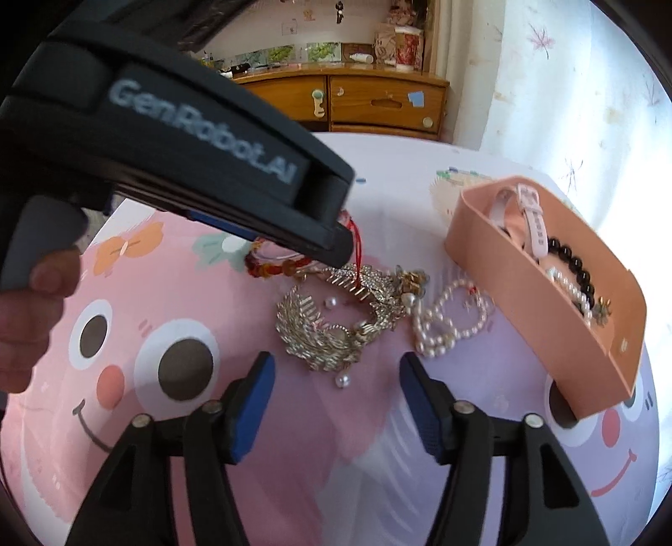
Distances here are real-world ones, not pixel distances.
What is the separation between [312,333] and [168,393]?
0.316ft

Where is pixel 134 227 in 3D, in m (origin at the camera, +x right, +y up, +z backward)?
(-0.227, 0.070, -0.216)

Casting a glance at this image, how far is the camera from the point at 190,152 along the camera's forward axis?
0.096 ft

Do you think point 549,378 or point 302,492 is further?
point 549,378

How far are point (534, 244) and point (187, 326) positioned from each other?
229 millimetres

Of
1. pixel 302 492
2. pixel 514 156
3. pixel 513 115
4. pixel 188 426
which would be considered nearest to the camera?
pixel 188 426

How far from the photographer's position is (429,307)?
153 millimetres

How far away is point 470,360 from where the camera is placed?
0.131 metres

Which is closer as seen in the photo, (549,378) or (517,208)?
(549,378)

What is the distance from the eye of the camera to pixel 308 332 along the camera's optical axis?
142mm

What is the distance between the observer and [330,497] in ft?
0.300

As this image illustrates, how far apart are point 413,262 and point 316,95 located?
27.43 inches

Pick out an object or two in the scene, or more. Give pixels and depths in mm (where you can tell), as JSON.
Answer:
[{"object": "bangle", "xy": [277, 263]}, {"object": "table", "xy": [378, 441], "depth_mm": 108}, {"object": "pearls", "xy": [445, 324], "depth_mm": 145}, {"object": "red cord", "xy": [358, 252]}]

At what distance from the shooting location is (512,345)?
0.134 m

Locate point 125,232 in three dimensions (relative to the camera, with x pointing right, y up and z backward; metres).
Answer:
(-0.240, 0.064, -0.212)

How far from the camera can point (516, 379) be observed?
0.121 metres

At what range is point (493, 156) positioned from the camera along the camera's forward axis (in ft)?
1.016

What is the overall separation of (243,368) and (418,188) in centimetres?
22.1
